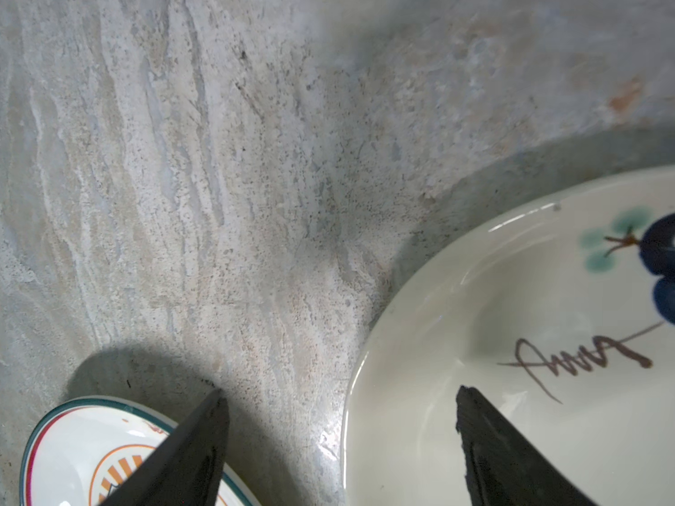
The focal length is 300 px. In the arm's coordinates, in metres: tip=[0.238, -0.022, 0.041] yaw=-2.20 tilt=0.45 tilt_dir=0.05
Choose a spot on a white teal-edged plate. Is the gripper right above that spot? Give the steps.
White teal-edged plate: at (588, 306)
Where the gripper would land: (366, 344)
Error right in the picture ≈ 0.077 m
Error up in the picture ≈ 0.026 m
Picture right, in the arm's axes = (cos(yaw), sin(yaw)) = (cos(-2.20), sin(-2.20)) = (-0.589, -0.808)
Picture up, in the arm's axes = (-sin(yaw), cos(yaw)) = (0.808, -0.589)
Move = error right × picture right + error up × picture up = 0.077 × (-0.589, -0.808) + 0.026 × (0.808, -0.589) = (-0.024, -0.078) m
New position = tip + move = (0.238, -0.022) + (-0.024, -0.078) = (0.214, -0.100) m
Distance to move = √((-0.024)² + (-0.078)²) = 0.082 m
Lined up (within 0.02 m)? 0.082 ≥ 0.02, so no
